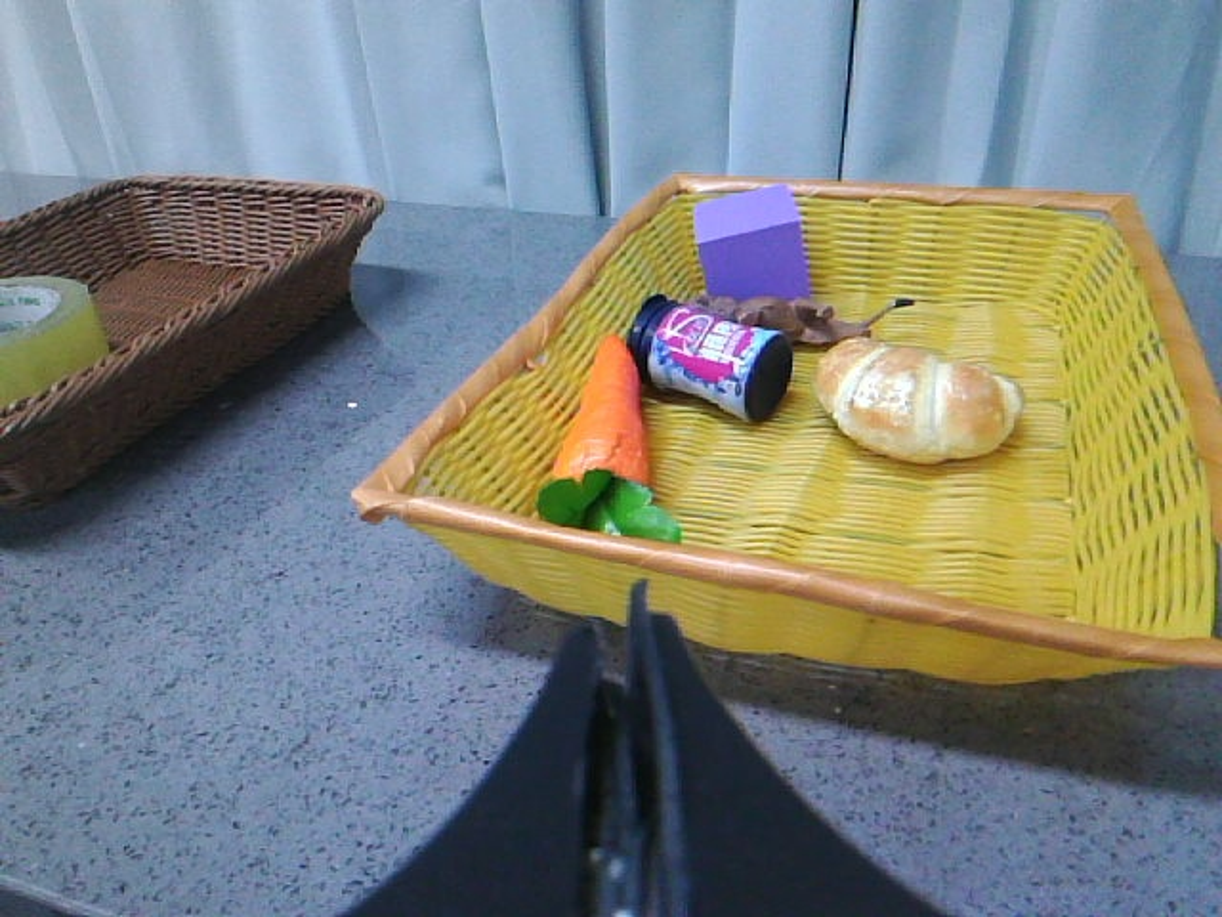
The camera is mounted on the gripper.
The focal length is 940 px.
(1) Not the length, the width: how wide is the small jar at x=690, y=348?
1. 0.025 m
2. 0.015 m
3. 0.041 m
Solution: 3. 0.041 m
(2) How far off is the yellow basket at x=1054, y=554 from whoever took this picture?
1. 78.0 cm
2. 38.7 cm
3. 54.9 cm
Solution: 2. 38.7 cm
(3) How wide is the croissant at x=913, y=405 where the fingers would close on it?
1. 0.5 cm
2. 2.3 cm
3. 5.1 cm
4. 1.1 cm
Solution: 3. 5.1 cm
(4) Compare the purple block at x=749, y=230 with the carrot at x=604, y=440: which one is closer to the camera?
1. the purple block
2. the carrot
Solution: 2. the carrot
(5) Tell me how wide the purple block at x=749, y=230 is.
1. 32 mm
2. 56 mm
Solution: 2. 56 mm
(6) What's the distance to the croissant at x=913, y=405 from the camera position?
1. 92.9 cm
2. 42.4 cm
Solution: 2. 42.4 cm
